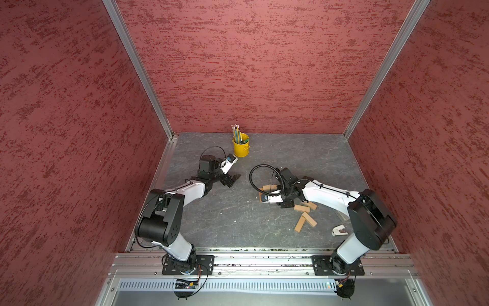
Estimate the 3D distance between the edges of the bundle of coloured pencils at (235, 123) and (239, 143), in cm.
11.2
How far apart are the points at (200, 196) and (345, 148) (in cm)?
95.7
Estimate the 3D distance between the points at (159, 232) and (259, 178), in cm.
63.3
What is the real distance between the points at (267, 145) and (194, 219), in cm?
59.9
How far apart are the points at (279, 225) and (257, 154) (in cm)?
43.1
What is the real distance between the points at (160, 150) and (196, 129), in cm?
25.8
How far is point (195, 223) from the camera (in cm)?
86.8
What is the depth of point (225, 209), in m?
0.91
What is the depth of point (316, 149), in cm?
116.4
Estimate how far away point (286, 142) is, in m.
1.20
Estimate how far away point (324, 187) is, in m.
0.59
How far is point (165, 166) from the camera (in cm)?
111.8
